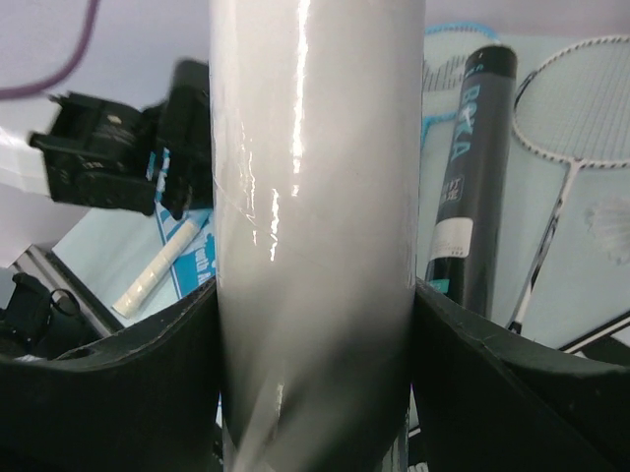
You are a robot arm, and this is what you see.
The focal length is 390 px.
Question: Please report the distance between the lens and the point at 308,92. (Unit: cm)
Answer: About 9.1 cm

Question: Who's farther from the camera here, the point at 46,28 or the point at 166,294?
Answer: The point at 46,28

Question: How far does the point at 66,213 lie from the point of view of this shot (cm)?
Answer: About 77.8 cm

Question: The point at 66,213 is how far from the point at 292,150 (cm)?
Answer: About 85.4 cm

Question: Which has more distance from the camera: the point at 292,150 or the point at 131,394?
Answer: The point at 292,150

